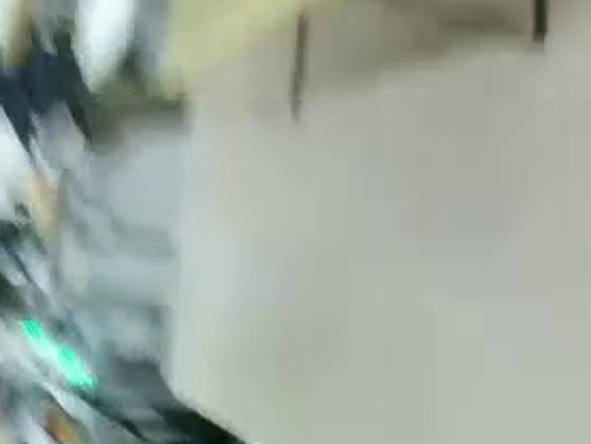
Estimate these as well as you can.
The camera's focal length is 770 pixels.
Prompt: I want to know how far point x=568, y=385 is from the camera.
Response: Point x=568, y=385 sits about 457 millimetres away.

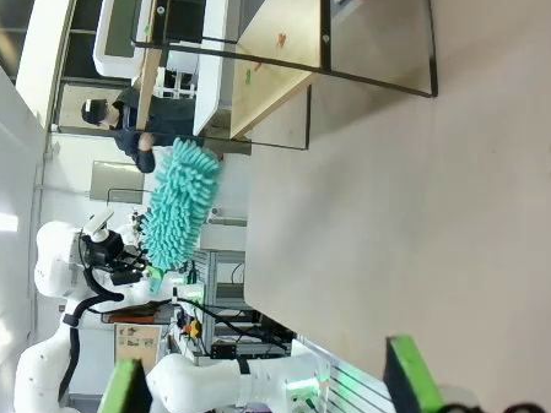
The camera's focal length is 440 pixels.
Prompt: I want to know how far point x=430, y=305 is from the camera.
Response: Point x=430, y=305 sits about 496 millimetres away.

